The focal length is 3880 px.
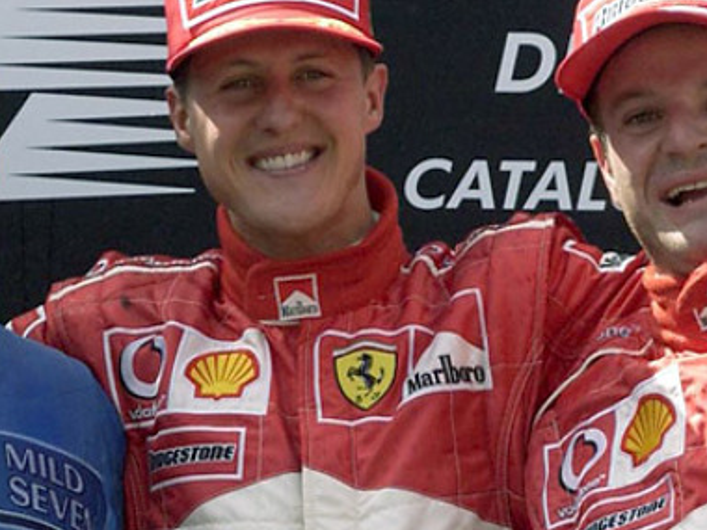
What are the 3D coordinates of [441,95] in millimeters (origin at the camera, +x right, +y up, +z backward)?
(157, 301, -6906)

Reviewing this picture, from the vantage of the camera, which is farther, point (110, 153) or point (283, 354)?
point (110, 153)

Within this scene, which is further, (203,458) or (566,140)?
(566,140)

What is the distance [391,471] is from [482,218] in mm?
1629

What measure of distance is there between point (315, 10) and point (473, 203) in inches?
51.4

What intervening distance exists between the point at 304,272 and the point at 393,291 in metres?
0.18

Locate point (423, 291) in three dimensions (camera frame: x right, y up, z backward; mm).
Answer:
(102, -38, -5697)

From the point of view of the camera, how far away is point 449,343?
5.55 metres

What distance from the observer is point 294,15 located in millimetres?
5614

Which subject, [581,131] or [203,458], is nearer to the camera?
[203,458]

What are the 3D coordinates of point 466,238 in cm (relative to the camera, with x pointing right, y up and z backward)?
(19, 4, -640)

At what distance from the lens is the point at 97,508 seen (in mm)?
5426

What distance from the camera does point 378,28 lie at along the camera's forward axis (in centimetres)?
689

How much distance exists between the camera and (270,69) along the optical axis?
225 inches

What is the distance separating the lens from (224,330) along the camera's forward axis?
5691 mm

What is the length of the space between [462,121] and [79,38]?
2.29 ft

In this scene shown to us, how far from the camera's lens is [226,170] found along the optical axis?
18.6 ft

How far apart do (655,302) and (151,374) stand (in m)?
0.77

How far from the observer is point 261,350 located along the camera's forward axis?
5586mm

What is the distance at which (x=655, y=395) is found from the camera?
17.3 ft

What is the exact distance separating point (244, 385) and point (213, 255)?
1.88 feet
